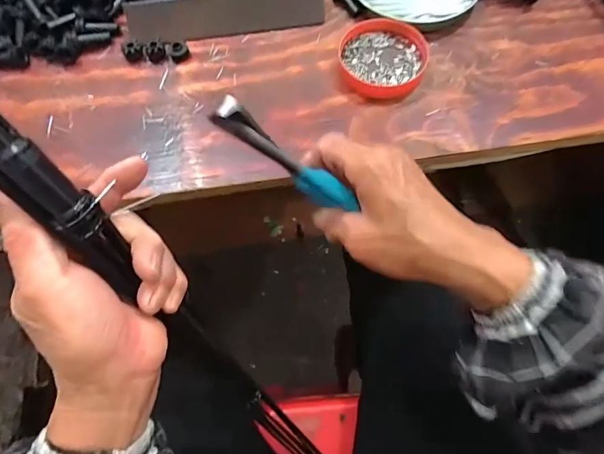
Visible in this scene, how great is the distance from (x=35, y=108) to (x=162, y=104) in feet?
0.394

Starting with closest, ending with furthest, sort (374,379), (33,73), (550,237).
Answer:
(33,73) → (374,379) → (550,237)

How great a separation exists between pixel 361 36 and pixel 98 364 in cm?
35.8

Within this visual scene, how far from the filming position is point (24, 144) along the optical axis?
18.8cm

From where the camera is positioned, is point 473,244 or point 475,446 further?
point 475,446

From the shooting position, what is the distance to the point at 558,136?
36.0 centimetres

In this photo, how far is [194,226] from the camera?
993mm

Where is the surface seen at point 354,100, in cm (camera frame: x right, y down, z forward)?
(4.8, -11.4, 37.5)

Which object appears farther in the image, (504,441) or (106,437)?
(504,441)

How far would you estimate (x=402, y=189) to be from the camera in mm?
239

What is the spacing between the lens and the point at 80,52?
0.400 m

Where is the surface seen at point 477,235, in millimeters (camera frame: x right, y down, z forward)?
(104, 5, 245)

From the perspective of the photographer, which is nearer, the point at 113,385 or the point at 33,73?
the point at 113,385

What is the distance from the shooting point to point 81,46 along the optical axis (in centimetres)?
40.1

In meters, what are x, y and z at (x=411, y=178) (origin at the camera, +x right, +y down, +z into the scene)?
(0.066, -0.029, 0.247)

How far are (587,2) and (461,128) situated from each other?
0.210 meters

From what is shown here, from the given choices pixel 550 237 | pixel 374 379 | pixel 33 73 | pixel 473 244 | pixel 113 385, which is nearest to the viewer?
pixel 113 385

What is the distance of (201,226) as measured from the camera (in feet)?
3.276

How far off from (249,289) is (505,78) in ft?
2.584

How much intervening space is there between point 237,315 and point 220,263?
5.42 inches

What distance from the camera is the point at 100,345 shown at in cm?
20.7

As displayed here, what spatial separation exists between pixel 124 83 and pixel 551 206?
1.057 metres

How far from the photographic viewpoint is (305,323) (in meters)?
1.026
